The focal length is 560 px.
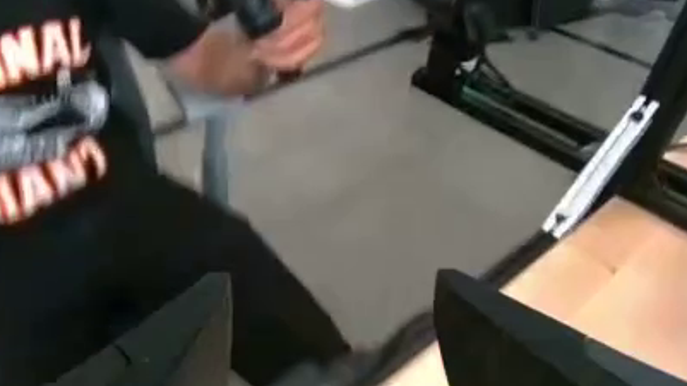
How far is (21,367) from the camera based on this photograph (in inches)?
24.12

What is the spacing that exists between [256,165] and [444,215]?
70.1 centimetres

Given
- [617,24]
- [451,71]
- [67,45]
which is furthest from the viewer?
[617,24]

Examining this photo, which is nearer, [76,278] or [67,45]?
[67,45]

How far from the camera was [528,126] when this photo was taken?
68.9cm

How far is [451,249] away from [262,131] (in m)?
0.908

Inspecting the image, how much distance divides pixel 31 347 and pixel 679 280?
26.81 inches

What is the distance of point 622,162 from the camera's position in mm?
581

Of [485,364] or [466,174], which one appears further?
[466,174]

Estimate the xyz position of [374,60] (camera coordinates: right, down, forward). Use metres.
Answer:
(0.146, -0.649, 2.769)

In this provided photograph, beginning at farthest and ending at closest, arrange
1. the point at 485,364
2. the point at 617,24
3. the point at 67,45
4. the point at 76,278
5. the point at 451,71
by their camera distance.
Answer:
1. the point at 617,24
2. the point at 451,71
3. the point at 76,278
4. the point at 67,45
5. the point at 485,364

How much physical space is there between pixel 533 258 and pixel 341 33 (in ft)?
8.778

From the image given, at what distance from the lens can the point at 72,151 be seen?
0.601 metres

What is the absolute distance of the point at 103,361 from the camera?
2.54 inches

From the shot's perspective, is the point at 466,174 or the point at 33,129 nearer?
the point at 33,129

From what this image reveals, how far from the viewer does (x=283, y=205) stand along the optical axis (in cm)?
189.1

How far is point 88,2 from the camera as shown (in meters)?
0.570

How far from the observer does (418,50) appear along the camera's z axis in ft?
9.515

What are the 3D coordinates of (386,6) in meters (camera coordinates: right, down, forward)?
(0.250, -1.121, 3.382)

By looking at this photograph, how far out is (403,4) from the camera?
3.429m

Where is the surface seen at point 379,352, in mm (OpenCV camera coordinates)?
(27, 123, 432)

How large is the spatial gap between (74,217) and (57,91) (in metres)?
0.159

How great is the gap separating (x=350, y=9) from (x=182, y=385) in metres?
3.421
